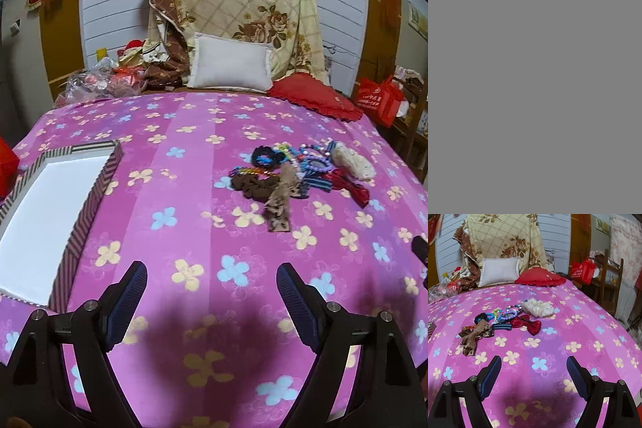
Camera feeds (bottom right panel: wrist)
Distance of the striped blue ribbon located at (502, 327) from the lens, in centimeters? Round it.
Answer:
The striped blue ribbon located at (502, 327) has a depth from the camera of 32 centimeters.
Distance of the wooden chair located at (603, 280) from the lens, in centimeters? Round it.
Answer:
The wooden chair located at (603, 280) has a depth from the camera of 87 centimeters.
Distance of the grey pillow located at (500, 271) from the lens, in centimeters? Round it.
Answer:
The grey pillow located at (500, 271) has a depth from the camera of 87 centimeters.
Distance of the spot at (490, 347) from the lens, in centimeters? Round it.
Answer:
The spot at (490, 347) has a depth from the camera of 25 centimeters.
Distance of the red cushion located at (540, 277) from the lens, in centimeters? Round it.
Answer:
The red cushion located at (540, 277) has a depth from the camera of 72 centimeters.
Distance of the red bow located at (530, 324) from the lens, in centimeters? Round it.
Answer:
The red bow located at (530, 324) has a depth from the camera of 32 centimeters.
